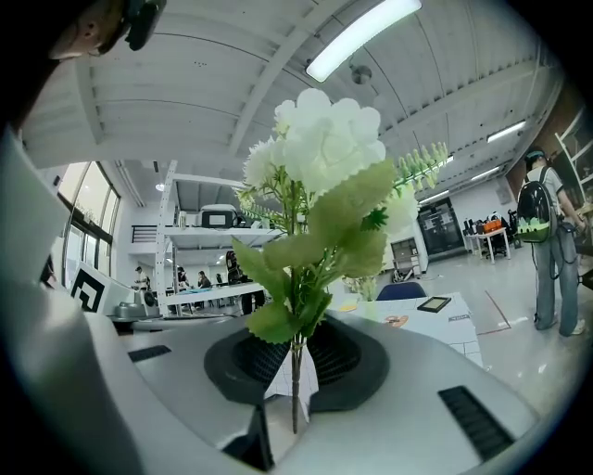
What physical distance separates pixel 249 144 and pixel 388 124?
220.0 cm

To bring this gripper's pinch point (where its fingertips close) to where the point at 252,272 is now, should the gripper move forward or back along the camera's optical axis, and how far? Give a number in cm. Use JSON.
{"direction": "back", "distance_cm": 2.8}

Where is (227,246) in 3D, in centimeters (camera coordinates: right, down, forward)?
(-77.3, 9.3, 141.1)

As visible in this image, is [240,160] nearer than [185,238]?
No

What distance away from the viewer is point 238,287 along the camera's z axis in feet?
2.96

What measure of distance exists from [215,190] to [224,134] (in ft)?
3.32

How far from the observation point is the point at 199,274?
4.17 m

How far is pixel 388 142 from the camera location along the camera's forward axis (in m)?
1.79

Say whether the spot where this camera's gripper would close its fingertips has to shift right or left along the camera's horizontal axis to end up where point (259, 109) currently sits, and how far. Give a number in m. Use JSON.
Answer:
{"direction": "left", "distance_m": 0.464}

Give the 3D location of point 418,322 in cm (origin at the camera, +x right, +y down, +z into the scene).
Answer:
(49.2, 34.9, 41.7)

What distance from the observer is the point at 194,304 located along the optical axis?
11.372ft

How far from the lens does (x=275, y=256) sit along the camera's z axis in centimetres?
7.1

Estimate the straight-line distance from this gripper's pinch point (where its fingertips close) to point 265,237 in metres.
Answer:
1.26

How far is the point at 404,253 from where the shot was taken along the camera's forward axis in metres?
4.15

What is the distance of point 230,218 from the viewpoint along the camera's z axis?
1031 millimetres

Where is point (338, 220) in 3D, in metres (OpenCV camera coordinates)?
(0.021, -0.009, 0.071)

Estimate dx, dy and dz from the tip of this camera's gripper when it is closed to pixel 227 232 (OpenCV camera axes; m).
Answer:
(-0.515, -0.092, 0.846)

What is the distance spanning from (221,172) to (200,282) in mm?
3863

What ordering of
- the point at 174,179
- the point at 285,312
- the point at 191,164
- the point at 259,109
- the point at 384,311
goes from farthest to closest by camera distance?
the point at 191,164
the point at 259,109
the point at 174,179
the point at 384,311
the point at 285,312

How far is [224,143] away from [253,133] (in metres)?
0.42

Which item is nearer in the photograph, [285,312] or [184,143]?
[285,312]

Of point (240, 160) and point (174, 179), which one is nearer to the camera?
point (174, 179)

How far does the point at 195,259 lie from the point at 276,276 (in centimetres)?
570.1

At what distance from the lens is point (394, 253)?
442.9 centimetres

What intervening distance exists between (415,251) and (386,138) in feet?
12.44

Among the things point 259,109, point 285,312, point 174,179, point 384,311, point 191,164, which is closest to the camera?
point 285,312

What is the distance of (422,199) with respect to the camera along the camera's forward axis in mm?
3681
